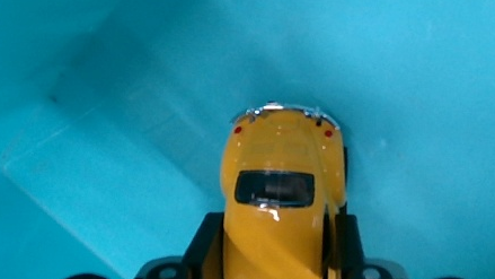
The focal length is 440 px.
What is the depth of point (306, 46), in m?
0.159
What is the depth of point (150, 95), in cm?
17.7
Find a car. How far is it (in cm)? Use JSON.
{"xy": [284, 155], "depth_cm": 14.0}
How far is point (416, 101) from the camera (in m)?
0.158
